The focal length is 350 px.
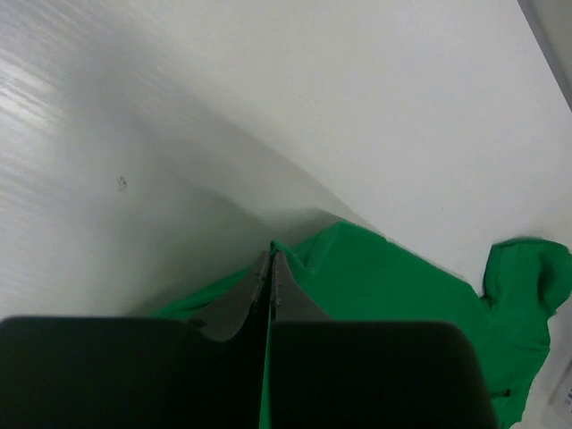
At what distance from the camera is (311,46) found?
217mm

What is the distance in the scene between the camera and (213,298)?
220 millimetres

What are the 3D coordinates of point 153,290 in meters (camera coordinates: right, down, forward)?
(-0.080, 0.043, 0.210)

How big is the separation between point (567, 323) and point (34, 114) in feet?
2.316

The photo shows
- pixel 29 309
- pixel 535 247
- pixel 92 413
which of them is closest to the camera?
pixel 92 413

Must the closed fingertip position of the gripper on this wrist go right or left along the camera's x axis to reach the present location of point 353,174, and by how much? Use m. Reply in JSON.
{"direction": "right", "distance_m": 0.056}

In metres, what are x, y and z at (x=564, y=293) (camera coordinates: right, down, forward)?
(0.350, 0.095, 0.436)

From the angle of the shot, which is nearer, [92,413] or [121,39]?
[92,413]

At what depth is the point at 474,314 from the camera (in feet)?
1.243

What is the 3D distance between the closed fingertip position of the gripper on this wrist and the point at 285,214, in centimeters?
9.3

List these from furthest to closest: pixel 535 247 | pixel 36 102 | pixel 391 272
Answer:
pixel 535 247
pixel 391 272
pixel 36 102

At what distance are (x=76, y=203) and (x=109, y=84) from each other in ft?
0.204

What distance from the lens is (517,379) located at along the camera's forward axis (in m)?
0.474

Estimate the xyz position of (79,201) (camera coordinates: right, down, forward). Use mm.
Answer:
(-106, -8, 179)

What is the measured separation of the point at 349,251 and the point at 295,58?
140 mm

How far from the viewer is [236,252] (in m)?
0.230

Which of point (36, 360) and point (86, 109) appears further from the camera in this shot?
point (86, 109)

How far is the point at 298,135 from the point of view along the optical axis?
0.229 metres

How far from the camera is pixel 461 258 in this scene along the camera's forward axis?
13.95 inches

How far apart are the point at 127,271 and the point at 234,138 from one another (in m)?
0.098

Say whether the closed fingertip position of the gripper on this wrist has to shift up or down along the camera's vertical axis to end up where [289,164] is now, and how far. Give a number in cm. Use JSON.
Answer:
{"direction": "up", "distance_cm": 5.2}

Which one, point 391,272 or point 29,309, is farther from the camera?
point 391,272

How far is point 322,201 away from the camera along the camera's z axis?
0.252m

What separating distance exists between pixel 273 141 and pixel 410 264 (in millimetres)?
170

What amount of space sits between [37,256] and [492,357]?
1.578ft

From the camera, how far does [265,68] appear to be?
20.7 cm

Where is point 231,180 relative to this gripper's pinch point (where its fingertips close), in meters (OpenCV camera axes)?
(-0.027, -0.039, 0.066)
